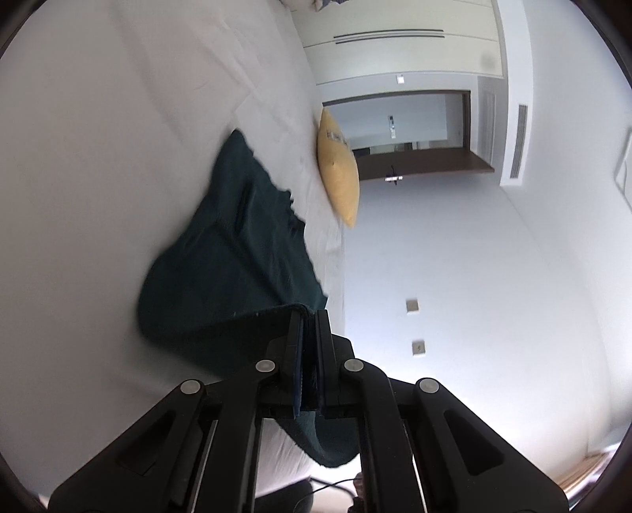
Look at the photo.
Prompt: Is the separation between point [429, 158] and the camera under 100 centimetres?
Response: no

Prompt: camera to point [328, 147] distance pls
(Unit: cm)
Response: Maybe 93.5 centimetres.

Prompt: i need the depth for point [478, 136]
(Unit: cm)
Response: Looks like 259.7 centimetres.

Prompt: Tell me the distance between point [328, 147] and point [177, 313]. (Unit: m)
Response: Somewhere around 0.899 metres.

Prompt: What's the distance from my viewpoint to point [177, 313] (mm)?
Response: It's roughly 217 millimetres from the lens.

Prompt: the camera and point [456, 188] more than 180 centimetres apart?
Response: yes

